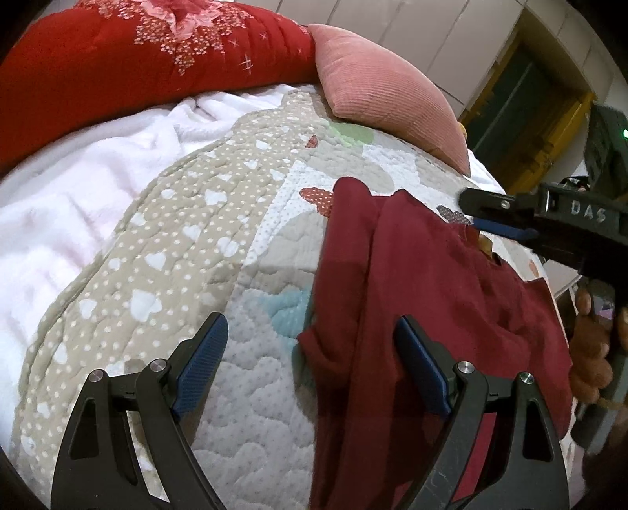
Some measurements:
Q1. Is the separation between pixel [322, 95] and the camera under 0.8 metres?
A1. Yes

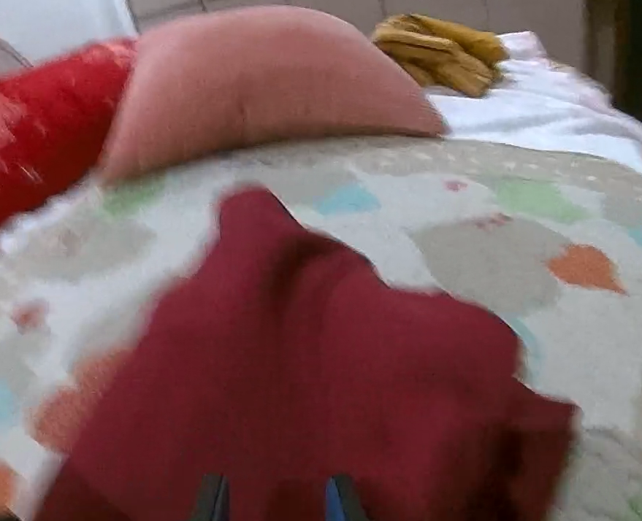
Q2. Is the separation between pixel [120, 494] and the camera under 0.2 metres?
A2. Yes

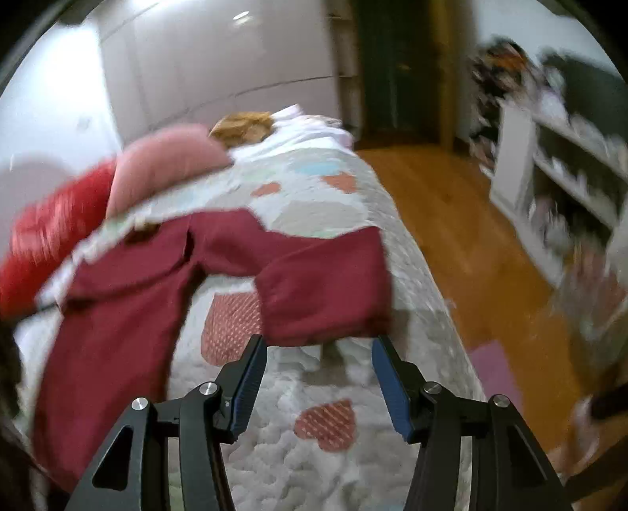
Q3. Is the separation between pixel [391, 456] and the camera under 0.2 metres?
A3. Yes

